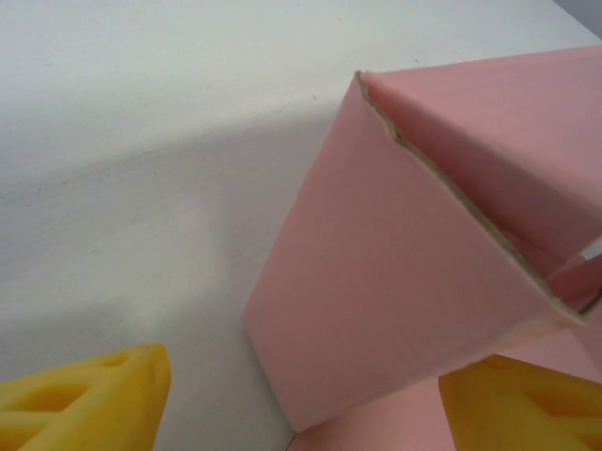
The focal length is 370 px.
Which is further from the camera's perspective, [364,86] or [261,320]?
[261,320]

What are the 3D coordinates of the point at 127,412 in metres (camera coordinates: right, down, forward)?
(-0.035, 0.038, 0.074)

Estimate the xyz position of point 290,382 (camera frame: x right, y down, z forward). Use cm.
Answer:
(-0.2, 4.7, 11.0)

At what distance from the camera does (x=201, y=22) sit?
0.704 ft

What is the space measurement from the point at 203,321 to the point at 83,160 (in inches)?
3.21

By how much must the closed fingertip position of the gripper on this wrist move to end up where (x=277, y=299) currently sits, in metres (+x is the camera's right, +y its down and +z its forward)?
(-0.008, -0.014, 0.010)

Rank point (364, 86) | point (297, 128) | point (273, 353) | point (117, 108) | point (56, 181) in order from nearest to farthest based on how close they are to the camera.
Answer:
1. point (364, 86)
2. point (273, 353)
3. point (56, 181)
4. point (117, 108)
5. point (297, 128)

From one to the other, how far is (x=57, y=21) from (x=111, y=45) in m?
0.027

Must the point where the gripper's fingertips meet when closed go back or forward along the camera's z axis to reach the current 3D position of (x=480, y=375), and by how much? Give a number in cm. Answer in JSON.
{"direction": "back", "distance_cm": 2.0}

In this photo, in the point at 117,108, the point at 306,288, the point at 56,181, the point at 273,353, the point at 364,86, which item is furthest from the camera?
the point at 117,108

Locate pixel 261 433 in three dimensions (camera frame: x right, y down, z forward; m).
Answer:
(-0.012, 0.067, 0.118)

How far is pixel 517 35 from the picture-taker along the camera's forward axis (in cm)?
36.4

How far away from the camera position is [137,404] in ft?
0.259

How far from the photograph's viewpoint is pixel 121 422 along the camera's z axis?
2.85 inches

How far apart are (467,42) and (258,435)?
342 mm

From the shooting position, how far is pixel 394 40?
27.7 cm

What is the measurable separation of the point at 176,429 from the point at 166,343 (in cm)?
2.6

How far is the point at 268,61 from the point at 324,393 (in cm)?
18.6

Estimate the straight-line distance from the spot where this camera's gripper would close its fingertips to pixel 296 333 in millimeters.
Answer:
8

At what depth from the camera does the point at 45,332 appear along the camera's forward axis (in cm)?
11.3

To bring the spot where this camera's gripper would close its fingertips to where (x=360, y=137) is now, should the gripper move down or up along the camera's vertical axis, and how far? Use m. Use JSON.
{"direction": "up", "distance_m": 0.050}

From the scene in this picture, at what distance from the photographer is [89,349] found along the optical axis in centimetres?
11.5

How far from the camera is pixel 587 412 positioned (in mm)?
64

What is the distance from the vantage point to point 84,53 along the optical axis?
174mm

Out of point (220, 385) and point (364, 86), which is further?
point (220, 385)

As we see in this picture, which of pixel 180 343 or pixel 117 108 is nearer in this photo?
pixel 180 343

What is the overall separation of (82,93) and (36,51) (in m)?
0.031
